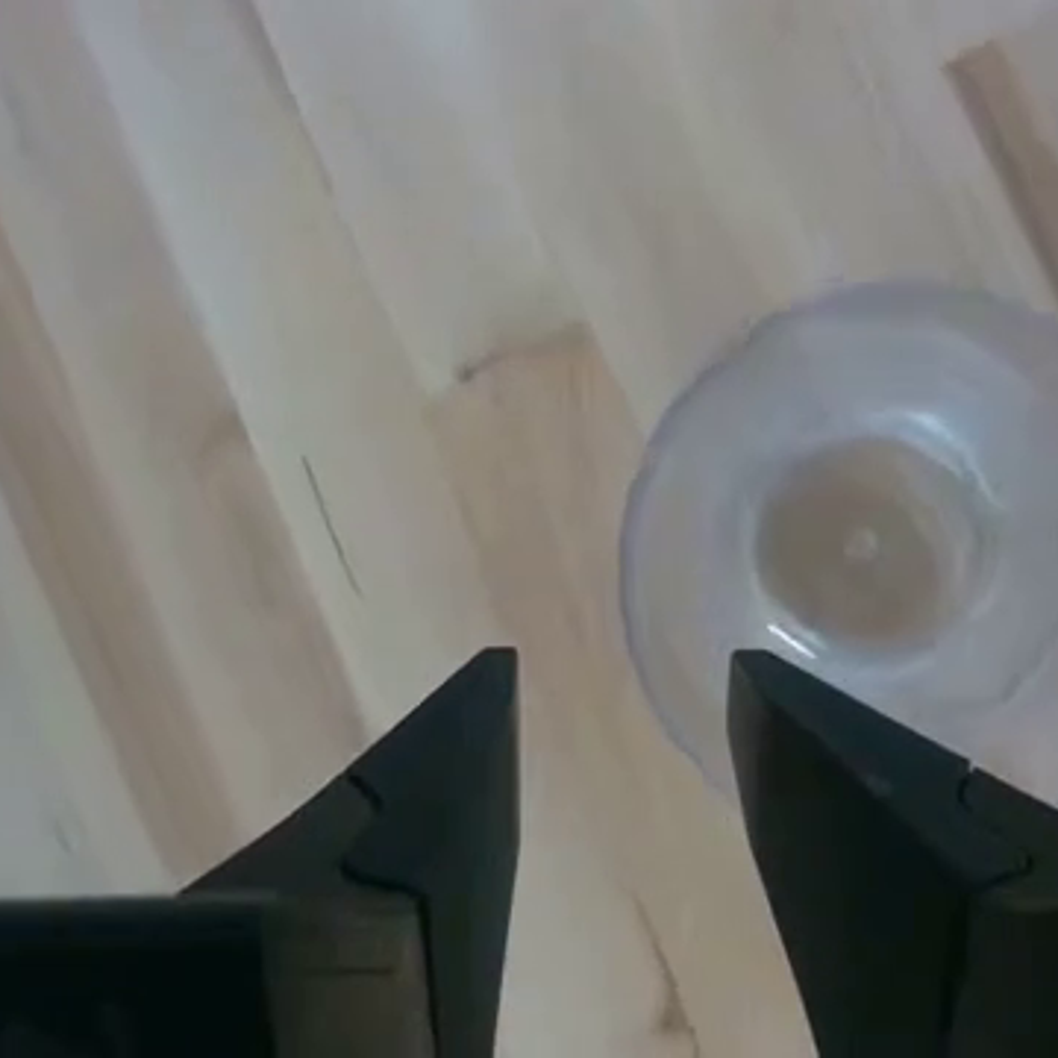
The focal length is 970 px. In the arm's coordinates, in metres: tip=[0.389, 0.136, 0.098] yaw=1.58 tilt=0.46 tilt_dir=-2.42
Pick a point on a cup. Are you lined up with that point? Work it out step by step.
Cup: pixel (909, 545)
Going straight down, the gripper lands at: (755, 606)
Gap right in the picture ≈ 0.032 m
Gap up in the picture ≈ 0.014 m
Picture right, in the arm's axes = (cos(yaw), sin(yaw)) = (cos(1.58), sin(1.58)) = (-0.009, 1.000)
Picture up, in the arm's axes = (-sin(yaw), cos(yaw)) = (-1.000, -0.009)
Move = gap right × picture right + gap up × picture up = 0.032 × (-0.009, 1.000) + 0.014 × (-1.000, -0.009) = (-0.014, 0.032) m
Goal = tip + move = (0.389, 0.136) + (-0.014, 0.032) = (0.375, 0.168) m
Distance to move = √((-0.014)² + 0.032²) = 0.035 m
Lined up (within 0.02 m)? 0.035 ≥ 0.02, so no
